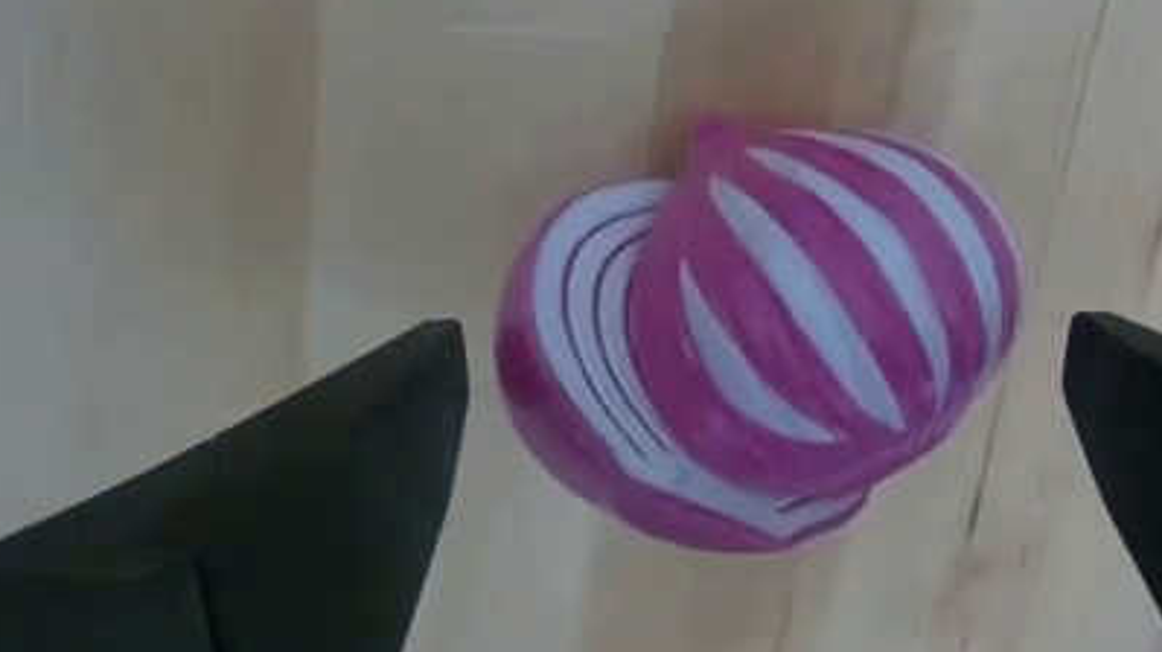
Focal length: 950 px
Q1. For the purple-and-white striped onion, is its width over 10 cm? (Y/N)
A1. N

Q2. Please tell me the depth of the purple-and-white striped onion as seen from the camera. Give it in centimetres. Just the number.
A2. 10.1

